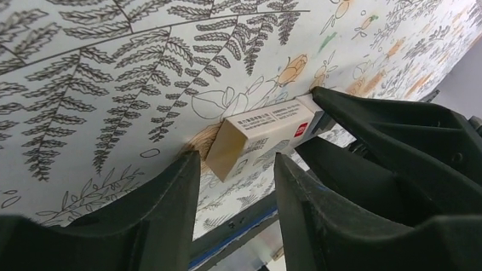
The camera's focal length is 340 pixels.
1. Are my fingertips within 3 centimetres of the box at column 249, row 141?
Yep.
